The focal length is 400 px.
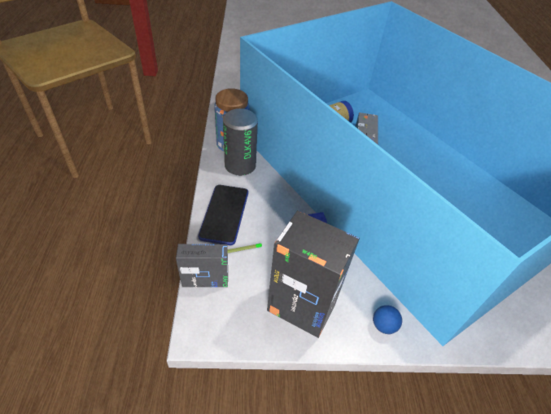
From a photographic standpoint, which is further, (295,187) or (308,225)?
(295,187)

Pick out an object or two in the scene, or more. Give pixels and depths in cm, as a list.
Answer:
- can [240, 141]: 75.3 cm
- phone [224, 215]: 73.6 cm
- ball [387, 319]: 57.9 cm
- box [308, 271]: 49.4 cm

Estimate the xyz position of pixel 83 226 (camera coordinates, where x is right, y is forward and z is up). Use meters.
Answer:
(-0.780, 1.601, -0.078)

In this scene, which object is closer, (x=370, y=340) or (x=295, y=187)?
(x=370, y=340)

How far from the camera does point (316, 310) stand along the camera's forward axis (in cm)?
54.6

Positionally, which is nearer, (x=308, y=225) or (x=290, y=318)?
(x=308, y=225)

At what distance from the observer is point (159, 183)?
1794 millimetres

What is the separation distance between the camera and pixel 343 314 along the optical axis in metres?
0.623

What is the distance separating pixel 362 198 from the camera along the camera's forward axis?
24.78 inches

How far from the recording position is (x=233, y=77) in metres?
1.084

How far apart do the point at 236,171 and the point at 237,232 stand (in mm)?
153

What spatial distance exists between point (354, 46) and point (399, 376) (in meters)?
1.003

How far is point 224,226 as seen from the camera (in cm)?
71.7

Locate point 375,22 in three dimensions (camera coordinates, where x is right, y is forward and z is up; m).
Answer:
(0.230, 0.936, 0.424)

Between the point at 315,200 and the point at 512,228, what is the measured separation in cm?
38.2

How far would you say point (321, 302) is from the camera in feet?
1.723

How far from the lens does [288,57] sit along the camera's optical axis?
2.801 ft

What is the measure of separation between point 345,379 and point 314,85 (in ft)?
2.952
